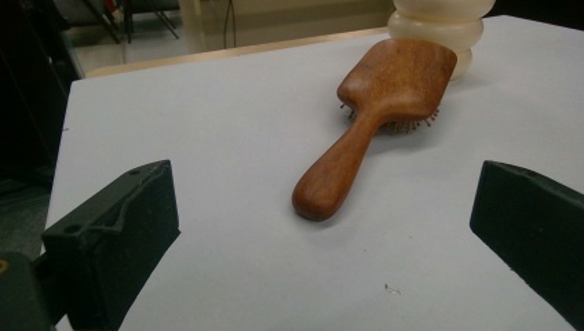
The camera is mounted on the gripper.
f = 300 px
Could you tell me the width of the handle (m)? 0.026 m.
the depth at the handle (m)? 0.182 m.
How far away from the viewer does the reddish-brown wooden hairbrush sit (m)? 0.242 m.
